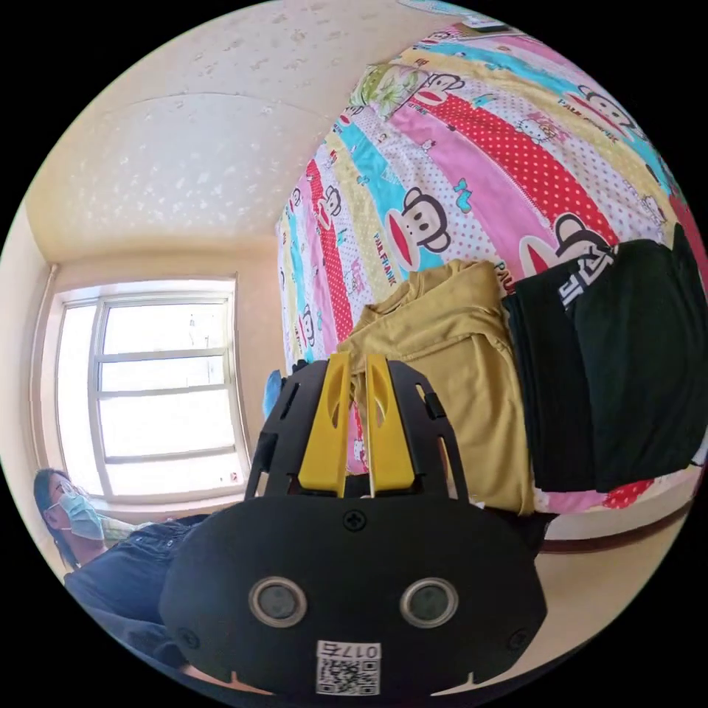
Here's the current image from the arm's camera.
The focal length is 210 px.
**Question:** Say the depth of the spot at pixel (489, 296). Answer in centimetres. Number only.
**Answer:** 25.7

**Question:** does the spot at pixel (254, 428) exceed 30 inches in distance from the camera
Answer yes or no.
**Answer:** Yes.

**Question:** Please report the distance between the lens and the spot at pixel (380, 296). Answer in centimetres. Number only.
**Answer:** 48.8

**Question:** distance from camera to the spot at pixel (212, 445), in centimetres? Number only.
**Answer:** 118.3

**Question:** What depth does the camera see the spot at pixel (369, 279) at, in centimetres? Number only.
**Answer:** 51.1

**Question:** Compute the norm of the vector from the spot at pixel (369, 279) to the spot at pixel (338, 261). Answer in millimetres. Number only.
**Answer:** 187

